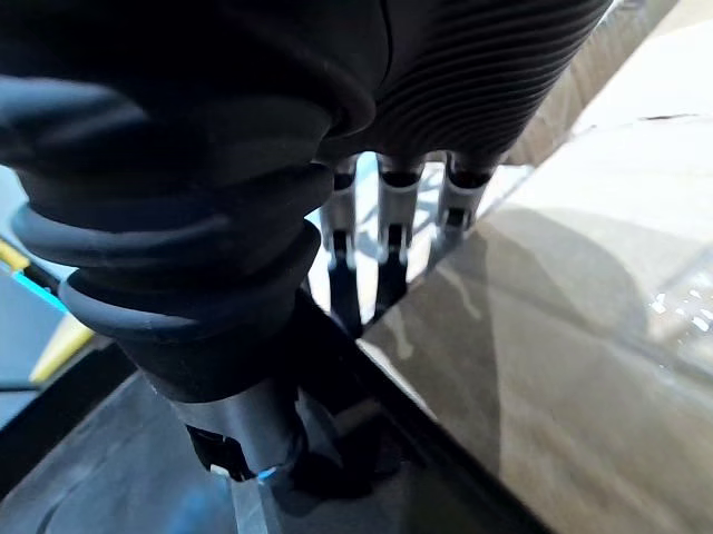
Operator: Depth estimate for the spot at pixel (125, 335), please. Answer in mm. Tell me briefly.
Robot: The depth of the spot at pixel (125, 335) is 62 millimetres.
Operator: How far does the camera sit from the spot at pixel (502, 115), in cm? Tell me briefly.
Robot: From the lens, the spot at pixel (502, 115) is about 8.0 centimetres away.
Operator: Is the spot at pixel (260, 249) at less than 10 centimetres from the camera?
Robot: yes
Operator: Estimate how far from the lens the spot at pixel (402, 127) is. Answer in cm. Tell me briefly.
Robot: The camera is separated from the spot at pixel (402, 127) by 8.4 centimetres.
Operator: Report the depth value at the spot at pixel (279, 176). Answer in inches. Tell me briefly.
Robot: The spot at pixel (279, 176) lies at roughly 2.5 inches from the camera.
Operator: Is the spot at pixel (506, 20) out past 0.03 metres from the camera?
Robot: yes
